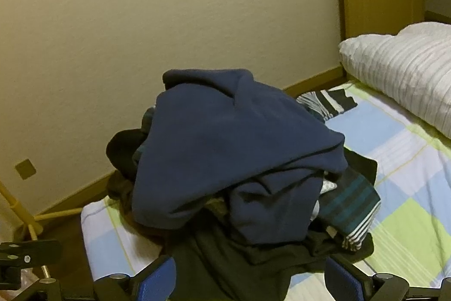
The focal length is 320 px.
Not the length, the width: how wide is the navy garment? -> Probably around 32.0 cm.
